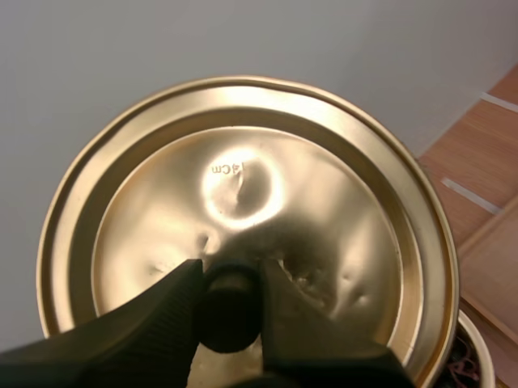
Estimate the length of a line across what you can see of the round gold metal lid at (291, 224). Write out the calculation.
Actual size: about 16.7 cm
Edges: (57, 192), (454, 247)
Size in the image = sqrt((454 - 57)^2 + (247 - 192)^2) = 401 px
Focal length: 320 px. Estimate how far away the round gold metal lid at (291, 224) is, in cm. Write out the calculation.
Distance from the camera = focal length * actual size / size in the image = 320 * 16.7 / 401 = 13.3 cm
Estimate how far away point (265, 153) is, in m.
0.136
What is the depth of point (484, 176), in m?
0.487
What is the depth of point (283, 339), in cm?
6.3
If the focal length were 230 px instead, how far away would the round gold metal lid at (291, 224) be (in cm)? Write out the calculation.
Distance from the camera = focal length * actual size / size in the image = 230 * 16.7 / 401 = 9.6 cm
